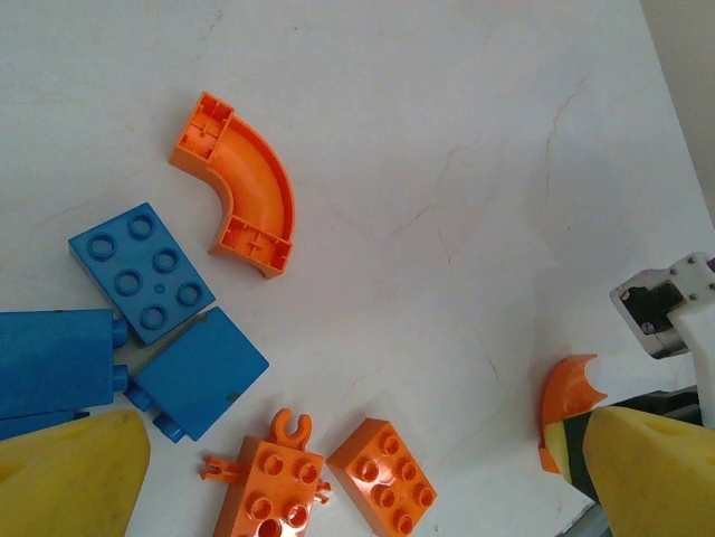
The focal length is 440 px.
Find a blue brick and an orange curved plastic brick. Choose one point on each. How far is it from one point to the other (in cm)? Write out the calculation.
Blue brick: pixel (130, 254), depth ≈ 16.7 cm
Orange curved plastic brick: pixel (219, 150), depth ≈ 20.1 cm
Difference across the image ≈ 5.4 cm
Depth difference = 20.1 - 16.7 = 3.4 cm
Total distance = √(difference across the image² + depth difference²) = √(5.4² + 3.4²) = 6.4 cm
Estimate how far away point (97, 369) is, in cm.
14.3
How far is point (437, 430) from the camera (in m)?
0.250
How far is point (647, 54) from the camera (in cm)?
52.1
